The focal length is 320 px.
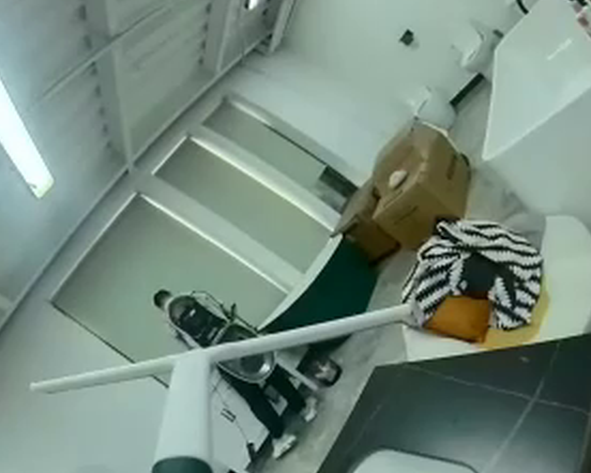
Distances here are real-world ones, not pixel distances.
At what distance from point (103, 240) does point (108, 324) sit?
878 mm

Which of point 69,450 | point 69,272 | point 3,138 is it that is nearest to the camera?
point 3,138

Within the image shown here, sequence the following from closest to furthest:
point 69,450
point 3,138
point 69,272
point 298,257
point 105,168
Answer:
point 3,138
point 69,450
point 69,272
point 105,168
point 298,257

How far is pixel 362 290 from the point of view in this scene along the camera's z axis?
290.9cm

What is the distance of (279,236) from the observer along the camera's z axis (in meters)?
3.55

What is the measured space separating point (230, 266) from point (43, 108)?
215.8cm

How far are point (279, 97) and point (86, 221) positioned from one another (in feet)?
9.12

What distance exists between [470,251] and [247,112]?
354.4cm

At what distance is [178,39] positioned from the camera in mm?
3037

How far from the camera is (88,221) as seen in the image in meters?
2.85

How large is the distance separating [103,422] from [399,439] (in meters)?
2.68

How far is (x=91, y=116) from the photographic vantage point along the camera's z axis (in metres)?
2.39

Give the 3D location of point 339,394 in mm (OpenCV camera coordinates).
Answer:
(356, 1061, 2145)

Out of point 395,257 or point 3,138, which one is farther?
point 395,257

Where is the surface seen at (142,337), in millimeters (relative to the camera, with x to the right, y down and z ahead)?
(-1362, 878, 2613)

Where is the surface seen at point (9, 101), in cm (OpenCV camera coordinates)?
(-126.3, -76.8, 119.2)

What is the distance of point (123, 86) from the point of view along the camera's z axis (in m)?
2.31

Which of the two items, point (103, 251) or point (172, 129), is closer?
point (103, 251)

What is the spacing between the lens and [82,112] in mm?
2247

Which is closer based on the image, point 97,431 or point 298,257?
point 97,431

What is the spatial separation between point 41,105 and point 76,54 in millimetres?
433

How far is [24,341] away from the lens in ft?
6.92

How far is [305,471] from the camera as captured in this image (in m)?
1.72
